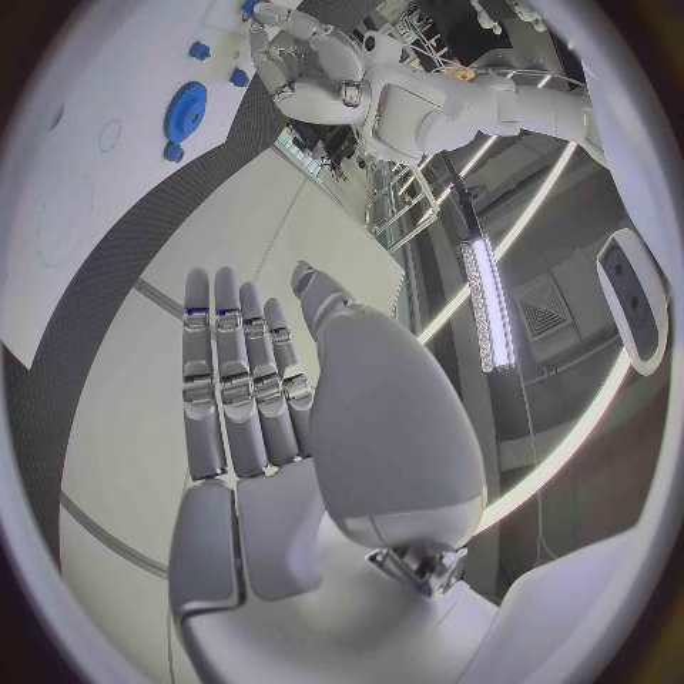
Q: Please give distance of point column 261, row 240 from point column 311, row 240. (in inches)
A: Estimated: 12.7 inches.
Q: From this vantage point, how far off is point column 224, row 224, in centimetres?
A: I'd estimate 93.5 centimetres.
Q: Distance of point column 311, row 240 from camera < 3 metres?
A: Yes
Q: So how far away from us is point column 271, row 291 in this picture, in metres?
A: Maybe 1.095 metres.
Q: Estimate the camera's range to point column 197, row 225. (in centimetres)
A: I'd estimate 85.6 centimetres.
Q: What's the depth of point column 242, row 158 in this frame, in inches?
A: Estimated at 15.2 inches.
